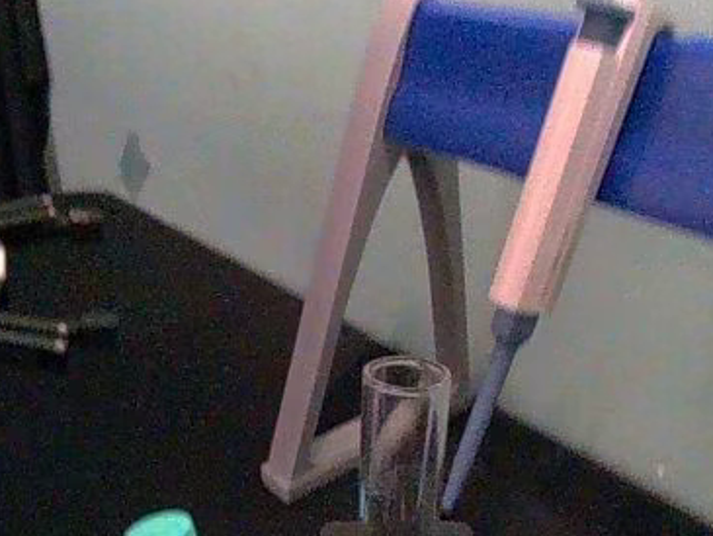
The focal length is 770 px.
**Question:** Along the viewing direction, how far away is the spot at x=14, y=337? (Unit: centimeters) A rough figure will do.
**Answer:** I'd say 36 centimeters.

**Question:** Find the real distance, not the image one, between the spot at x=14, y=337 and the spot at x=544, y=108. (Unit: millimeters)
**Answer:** I'd say 259 millimeters.

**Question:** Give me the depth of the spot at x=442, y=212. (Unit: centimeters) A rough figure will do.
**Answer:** 44 centimeters or so.

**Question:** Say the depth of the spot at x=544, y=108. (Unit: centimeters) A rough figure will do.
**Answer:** It's roughly 32 centimeters from the lens.

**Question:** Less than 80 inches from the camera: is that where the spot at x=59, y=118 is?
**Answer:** Yep.

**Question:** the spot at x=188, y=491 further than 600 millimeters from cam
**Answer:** Nope.

